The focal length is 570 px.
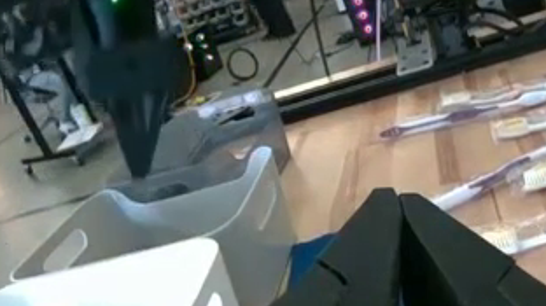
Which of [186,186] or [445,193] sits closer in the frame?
[445,193]

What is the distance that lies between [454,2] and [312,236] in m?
0.42

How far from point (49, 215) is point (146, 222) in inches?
107.81

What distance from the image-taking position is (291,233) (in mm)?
476

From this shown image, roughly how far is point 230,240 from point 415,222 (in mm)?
326

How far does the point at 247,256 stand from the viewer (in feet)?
1.39

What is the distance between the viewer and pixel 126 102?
400 mm

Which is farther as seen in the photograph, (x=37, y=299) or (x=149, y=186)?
(x=149, y=186)

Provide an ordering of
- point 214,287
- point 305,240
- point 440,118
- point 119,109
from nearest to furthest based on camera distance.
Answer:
point 214,287, point 119,109, point 305,240, point 440,118

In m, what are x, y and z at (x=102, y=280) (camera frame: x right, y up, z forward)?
(-0.118, -0.089, 0.424)

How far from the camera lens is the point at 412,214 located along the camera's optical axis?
0.09m

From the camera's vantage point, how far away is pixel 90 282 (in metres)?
0.43

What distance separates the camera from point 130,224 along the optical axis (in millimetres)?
567

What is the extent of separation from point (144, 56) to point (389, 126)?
9.96 inches

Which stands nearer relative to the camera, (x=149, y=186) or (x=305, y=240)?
(x=305, y=240)

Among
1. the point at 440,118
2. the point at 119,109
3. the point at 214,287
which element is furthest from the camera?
the point at 440,118

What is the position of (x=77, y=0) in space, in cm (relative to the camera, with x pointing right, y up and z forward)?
(-12.4, 9.8, 37.5)

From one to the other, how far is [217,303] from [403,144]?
226 millimetres

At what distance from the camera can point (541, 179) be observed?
14.49 inches

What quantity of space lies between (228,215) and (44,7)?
0.22 meters

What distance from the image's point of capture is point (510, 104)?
0.48 meters

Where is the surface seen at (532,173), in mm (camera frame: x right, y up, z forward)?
(182, -15, 378)

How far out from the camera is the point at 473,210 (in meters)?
0.38
